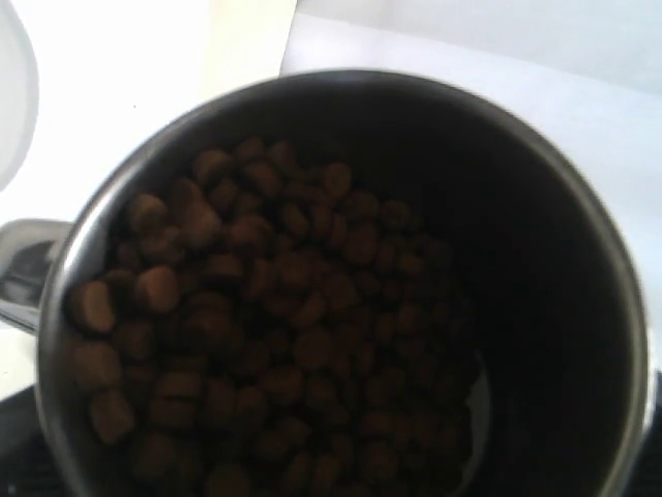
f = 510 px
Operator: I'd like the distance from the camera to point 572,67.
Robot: 20.3 in
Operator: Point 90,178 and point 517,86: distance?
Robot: 16.4 in
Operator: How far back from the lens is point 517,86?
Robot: 20.9 in
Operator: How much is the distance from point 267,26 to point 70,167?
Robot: 12.2 in
